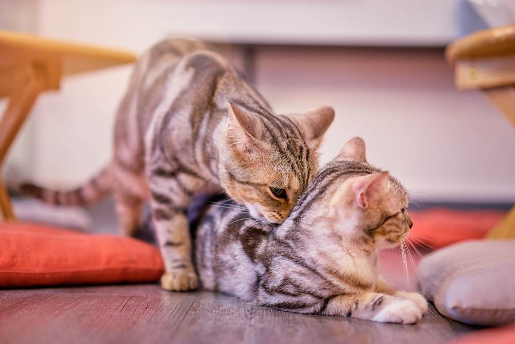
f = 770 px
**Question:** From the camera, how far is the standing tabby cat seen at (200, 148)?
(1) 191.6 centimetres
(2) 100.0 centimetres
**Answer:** 2

